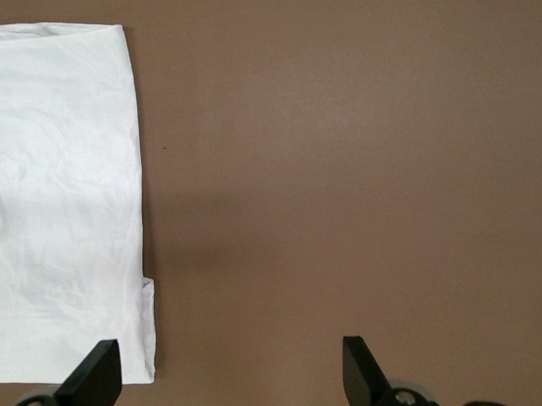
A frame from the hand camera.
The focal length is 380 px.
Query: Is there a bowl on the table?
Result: No, there is no bowl on the table.
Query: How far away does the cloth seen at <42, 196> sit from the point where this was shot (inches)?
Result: 23.9 inches
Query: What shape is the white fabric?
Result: Roughly rectangular
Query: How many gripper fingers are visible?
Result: There are two gripper fingers visible.
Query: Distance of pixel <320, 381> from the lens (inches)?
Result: 26.5 inches
